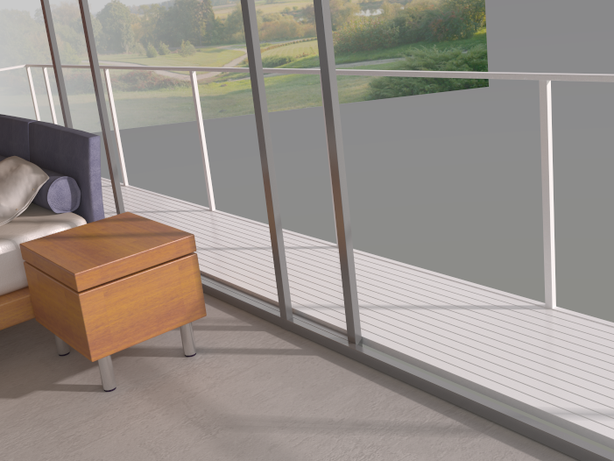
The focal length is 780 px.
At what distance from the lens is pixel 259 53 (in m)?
3.26

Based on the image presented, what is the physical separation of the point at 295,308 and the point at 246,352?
358 mm

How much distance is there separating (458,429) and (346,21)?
2159 cm

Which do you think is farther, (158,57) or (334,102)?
(158,57)

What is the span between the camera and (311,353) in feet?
11.2

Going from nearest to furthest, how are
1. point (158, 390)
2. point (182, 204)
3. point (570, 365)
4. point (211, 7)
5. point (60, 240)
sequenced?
point (570, 365) < point (158, 390) < point (60, 240) < point (182, 204) < point (211, 7)

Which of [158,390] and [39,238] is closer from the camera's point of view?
[158,390]

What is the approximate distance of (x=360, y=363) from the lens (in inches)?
129

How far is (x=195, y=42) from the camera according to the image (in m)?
23.3

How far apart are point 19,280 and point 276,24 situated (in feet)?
67.7

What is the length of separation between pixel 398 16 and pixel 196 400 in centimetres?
2149

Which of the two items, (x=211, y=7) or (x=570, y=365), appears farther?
(x=211, y=7)

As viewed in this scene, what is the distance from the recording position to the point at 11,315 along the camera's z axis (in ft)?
11.6

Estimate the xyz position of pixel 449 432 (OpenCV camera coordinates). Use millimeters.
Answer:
(491, 697, 2758)

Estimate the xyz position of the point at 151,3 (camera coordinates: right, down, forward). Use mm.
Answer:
(-4701, -6836, 22952)

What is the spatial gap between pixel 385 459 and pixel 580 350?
940mm

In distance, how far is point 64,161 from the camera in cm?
405

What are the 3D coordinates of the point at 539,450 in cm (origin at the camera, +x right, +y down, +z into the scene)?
(75, 71, 262)

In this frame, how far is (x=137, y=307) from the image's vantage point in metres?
3.22

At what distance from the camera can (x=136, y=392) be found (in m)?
3.23

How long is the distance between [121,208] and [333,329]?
198 cm

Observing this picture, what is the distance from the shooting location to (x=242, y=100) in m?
23.9

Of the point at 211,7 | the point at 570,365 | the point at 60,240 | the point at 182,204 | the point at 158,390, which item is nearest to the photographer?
the point at 570,365
